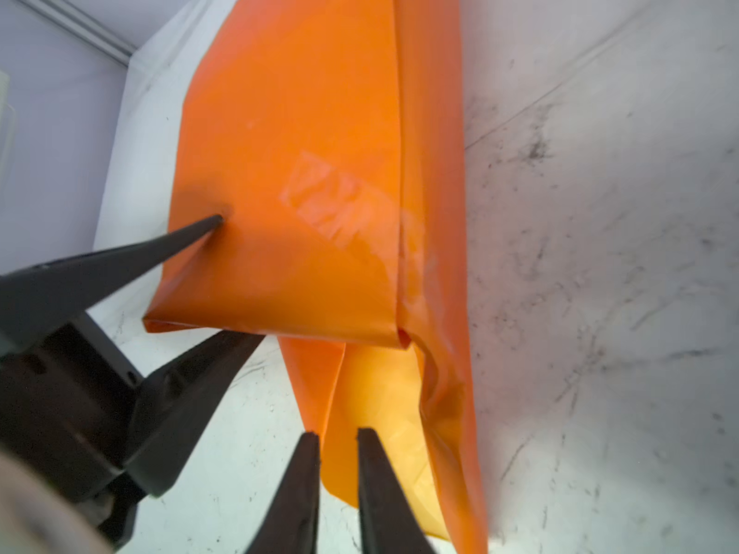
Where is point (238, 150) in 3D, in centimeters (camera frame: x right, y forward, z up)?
(-5.9, 13.2, 5.3)

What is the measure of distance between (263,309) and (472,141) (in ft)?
0.42

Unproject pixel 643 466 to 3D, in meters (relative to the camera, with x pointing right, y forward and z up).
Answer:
(0.091, 0.117, -0.059)

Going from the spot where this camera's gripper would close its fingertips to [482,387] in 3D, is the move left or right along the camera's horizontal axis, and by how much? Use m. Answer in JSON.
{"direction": "right", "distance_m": 0.059}

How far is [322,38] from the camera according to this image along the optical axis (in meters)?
0.11

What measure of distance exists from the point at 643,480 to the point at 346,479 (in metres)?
0.12

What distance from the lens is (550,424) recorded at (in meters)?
0.13

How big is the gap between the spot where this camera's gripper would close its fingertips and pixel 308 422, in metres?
0.09

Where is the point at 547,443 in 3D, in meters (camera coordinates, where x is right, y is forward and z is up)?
(0.068, 0.131, -0.060)

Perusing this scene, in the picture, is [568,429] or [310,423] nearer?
[568,429]

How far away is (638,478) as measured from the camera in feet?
0.39

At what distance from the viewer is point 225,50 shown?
14.8 cm

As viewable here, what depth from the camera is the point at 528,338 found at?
5.46 inches

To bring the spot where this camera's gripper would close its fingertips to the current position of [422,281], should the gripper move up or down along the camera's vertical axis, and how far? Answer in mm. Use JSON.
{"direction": "up", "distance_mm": 48}

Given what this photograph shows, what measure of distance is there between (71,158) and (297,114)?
590mm

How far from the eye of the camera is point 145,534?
0.27 m

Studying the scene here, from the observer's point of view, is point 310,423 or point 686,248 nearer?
point 686,248

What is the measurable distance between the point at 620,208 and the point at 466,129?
7.4cm

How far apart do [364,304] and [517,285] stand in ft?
0.28

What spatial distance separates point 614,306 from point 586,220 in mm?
32

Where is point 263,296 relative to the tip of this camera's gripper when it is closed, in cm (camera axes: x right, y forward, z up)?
(-2.7, 1.0, 4.2)

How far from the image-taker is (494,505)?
5.38 inches

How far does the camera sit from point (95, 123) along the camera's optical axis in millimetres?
478

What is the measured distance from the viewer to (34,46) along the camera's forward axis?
16.13 inches

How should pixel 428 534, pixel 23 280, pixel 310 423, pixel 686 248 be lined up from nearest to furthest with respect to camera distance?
pixel 23 280
pixel 686 248
pixel 428 534
pixel 310 423

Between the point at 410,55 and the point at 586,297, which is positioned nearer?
the point at 410,55

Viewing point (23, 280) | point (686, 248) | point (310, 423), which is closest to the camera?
point (23, 280)
